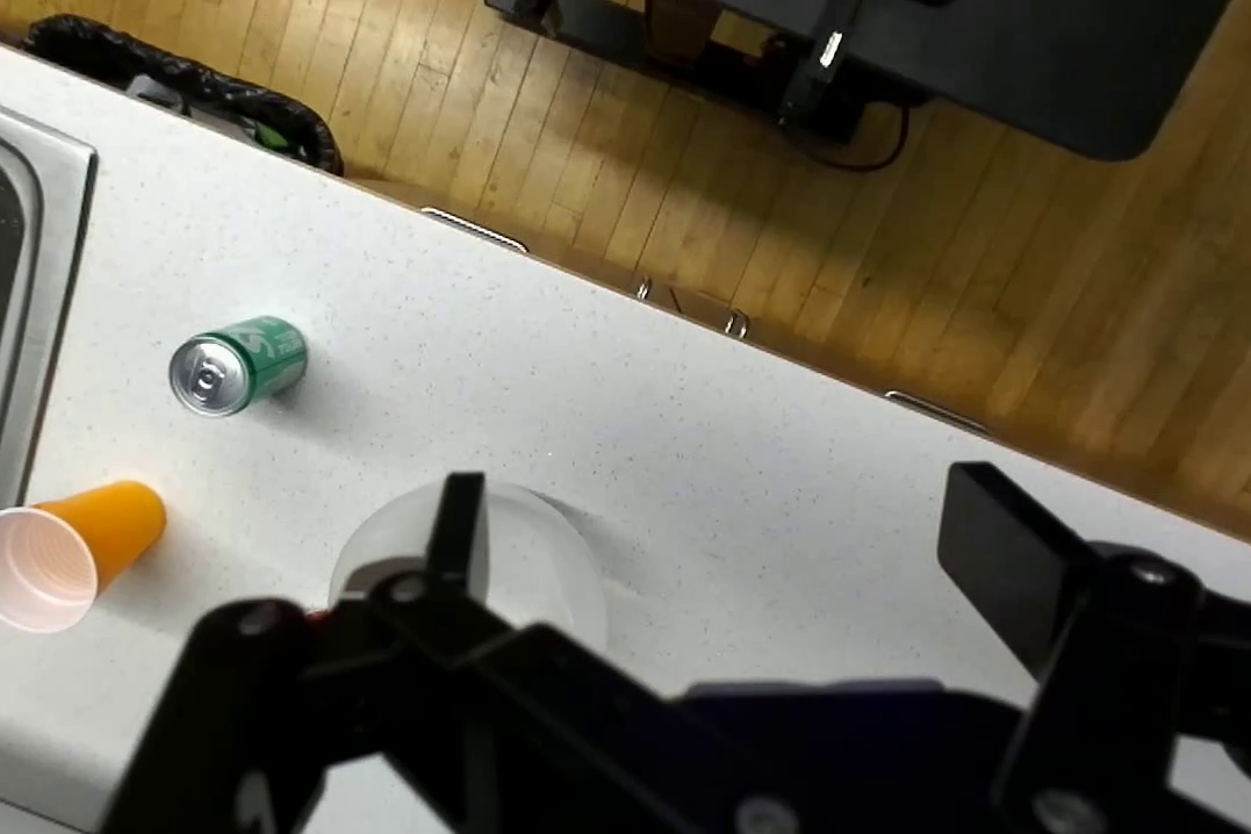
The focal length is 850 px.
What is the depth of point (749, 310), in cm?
151.0
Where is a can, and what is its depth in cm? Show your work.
Location: (241, 361)
Endpoints: (225, 326), (250, 401)
Span in pixels = sqrt((250 - 225)^2 + (401 - 326)^2) = 79 px
Actual span: about 5.2 cm
Depth = focal length * actual span / span in pixels = 850 * 5.2 / 79 = 55.9 cm
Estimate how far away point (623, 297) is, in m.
0.63
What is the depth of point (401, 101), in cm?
149.0
